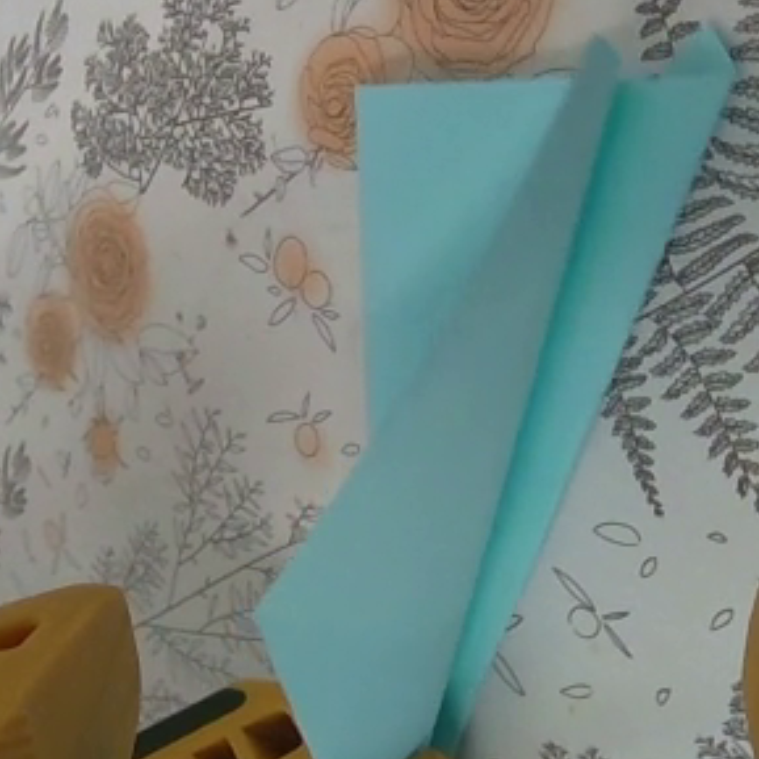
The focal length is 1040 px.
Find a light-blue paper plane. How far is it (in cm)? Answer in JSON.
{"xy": [523, 198], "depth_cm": 17.3}
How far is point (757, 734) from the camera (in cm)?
9.4
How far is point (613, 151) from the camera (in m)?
0.176
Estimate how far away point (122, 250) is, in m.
0.288
